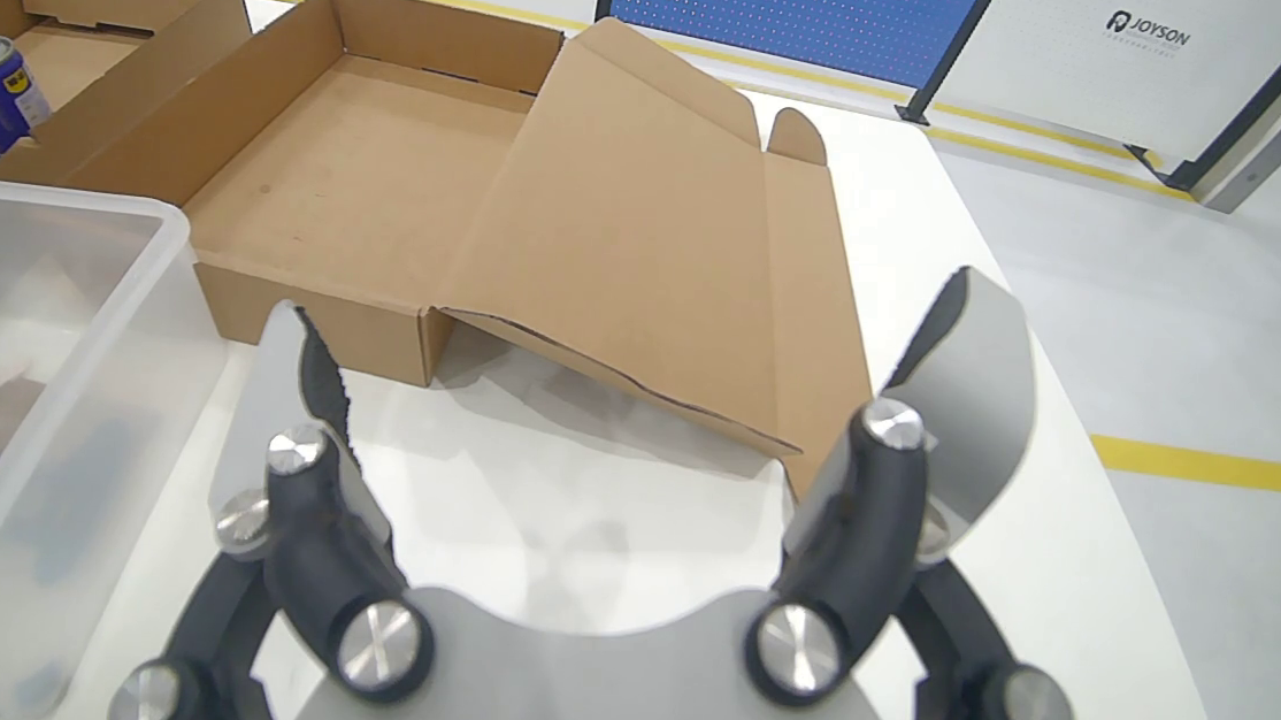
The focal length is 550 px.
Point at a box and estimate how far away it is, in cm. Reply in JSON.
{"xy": [374, 167], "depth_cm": 41.3}
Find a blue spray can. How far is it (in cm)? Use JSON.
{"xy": [0, 104], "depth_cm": 29.4}
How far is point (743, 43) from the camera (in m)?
2.40
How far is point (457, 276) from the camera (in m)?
0.27
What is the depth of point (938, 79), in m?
2.37
